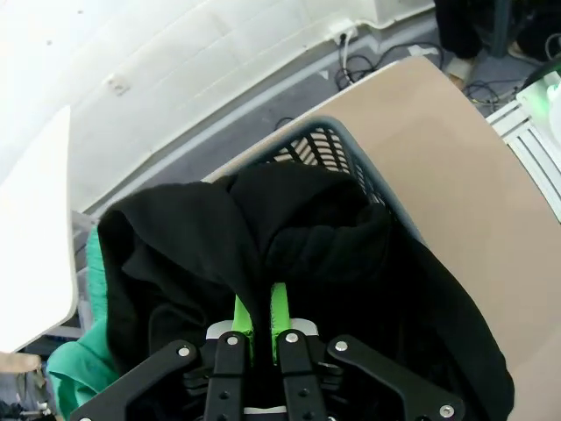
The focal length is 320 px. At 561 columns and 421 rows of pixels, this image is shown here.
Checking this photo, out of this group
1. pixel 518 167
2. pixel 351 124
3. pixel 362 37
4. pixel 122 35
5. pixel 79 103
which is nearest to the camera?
pixel 518 167

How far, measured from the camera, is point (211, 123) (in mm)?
1374

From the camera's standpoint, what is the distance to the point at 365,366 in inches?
3.53

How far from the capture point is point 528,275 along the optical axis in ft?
0.849

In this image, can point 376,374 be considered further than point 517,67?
No

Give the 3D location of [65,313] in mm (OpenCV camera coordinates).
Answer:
(-382, 177, 475)

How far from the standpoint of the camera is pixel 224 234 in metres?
0.133

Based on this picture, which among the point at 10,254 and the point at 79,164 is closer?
the point at 10,254

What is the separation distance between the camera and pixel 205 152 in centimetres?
133.5

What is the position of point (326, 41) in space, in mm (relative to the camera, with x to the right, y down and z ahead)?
(243, -817, 1324)

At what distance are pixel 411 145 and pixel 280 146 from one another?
187 mm

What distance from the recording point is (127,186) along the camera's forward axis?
1.467 m

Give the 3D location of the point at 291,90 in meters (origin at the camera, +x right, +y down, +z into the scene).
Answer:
(0.072, -0.530, 1.273)

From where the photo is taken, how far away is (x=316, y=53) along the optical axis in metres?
1.319

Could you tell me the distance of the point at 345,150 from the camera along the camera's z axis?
254mm

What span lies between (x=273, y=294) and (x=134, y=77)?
1287mm

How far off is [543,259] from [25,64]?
60.06 inches

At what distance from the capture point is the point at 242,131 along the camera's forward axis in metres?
1.298

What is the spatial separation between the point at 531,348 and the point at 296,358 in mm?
312

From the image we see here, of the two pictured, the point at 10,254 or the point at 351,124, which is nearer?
the point at 351,124

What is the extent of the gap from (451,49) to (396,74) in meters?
1.065

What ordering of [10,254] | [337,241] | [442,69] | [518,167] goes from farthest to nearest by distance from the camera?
[442,69] > [10,254] > [518,167] > [337,241]

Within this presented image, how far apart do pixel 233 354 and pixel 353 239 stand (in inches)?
2.96
